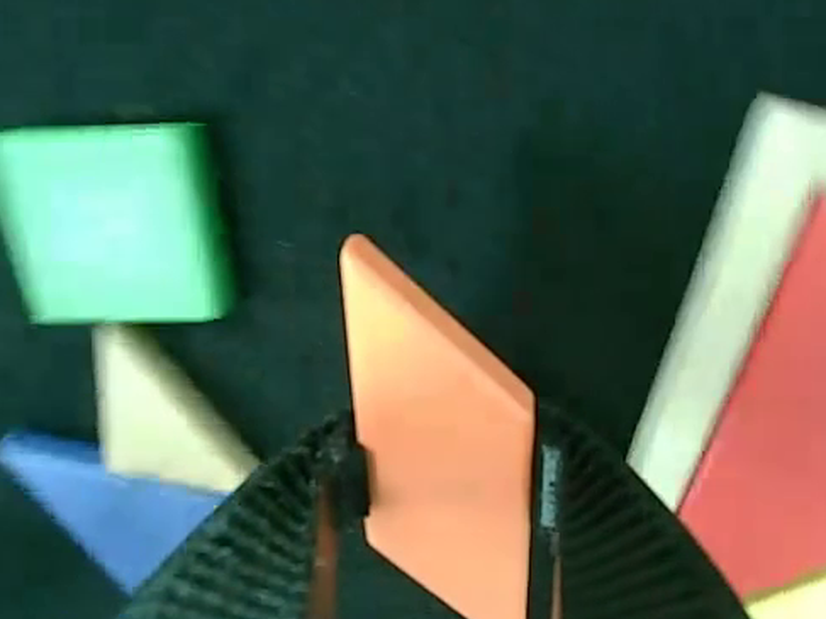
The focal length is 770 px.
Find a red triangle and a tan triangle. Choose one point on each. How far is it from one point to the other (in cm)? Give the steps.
Red triangle: at (825, 392), depth ≈ 15.1 cm
Tan triangle: at (156, 421), depth ≈ 16.6 cm
Difference in the image plane ≈ 13.7 cm
Depth difference = 16.6 − 15.1 = 1.5 cm
Total distance = √(difference in the image plane² + depth difference²) = √(13.7² + 1.5²) = 13.8 cm
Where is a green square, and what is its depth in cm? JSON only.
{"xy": [104, 223], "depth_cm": 14.7}
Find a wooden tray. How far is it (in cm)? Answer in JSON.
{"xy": [716, 302], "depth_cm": 14.4}
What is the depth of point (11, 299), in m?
0.162
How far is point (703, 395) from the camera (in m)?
0.152
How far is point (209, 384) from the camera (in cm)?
16.6
